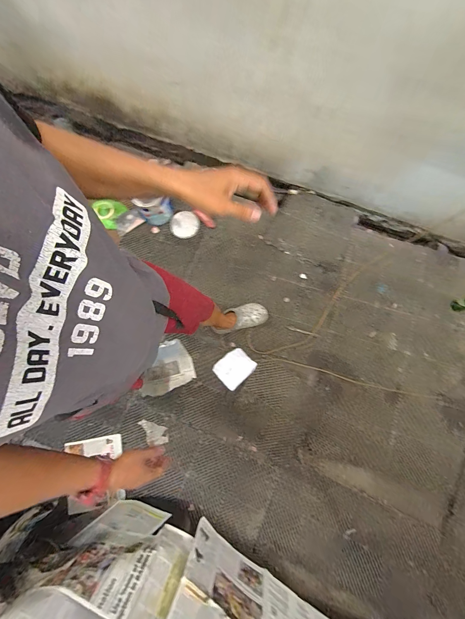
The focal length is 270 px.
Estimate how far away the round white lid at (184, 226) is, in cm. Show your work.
Edges: (169, 225), (200, 225)
True span ≈ 17.5 cm
Span in the image = 200 - 169 = 31 px
Depth = focal length × true span / span in the image = 270 × 17.5 / 31 = 152.4 cm
